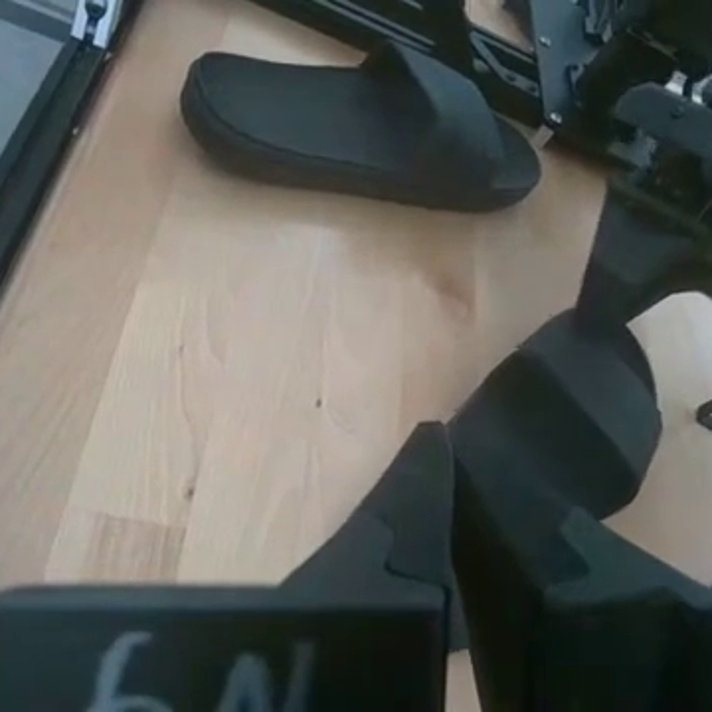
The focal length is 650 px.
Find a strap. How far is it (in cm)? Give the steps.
Pixel: (461, 147)
Edges: (405, 48), (475, 183)
Apparent size = √((475 − 405)² + (183 − 48)²) = 152 px
True size ≈ 9.1 cm
Distance from the camera = focal length × true size ÷ apparent size = 650 × 9.1 ÷ 152 = 38.9 cm
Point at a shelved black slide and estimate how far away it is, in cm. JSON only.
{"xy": [382, 129], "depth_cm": 38.4}
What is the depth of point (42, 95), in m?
0.333
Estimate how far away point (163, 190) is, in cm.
33.9
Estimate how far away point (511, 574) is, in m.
0.072
